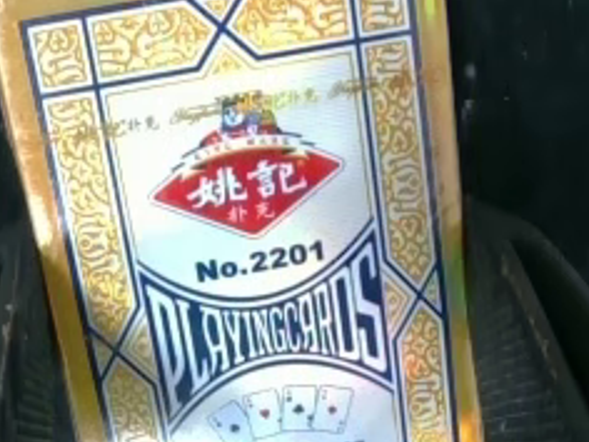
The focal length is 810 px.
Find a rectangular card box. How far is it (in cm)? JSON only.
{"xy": [228, 81], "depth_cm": 10.4}
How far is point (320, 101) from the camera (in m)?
0.11
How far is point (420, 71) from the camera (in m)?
0.11
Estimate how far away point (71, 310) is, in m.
0.11
